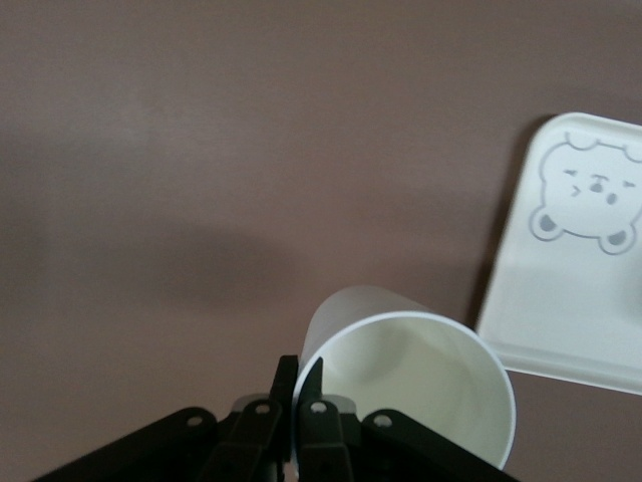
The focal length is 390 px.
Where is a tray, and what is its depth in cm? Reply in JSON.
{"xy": [561, 302], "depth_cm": 33.6}
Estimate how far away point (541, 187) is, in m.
0.320
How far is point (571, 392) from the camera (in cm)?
35.8
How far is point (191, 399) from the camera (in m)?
0.361
